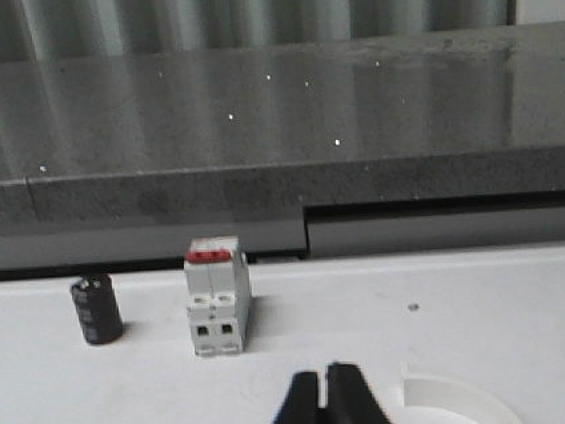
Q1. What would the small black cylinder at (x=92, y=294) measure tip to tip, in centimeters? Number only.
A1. 5

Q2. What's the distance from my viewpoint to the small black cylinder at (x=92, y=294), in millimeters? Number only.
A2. 485

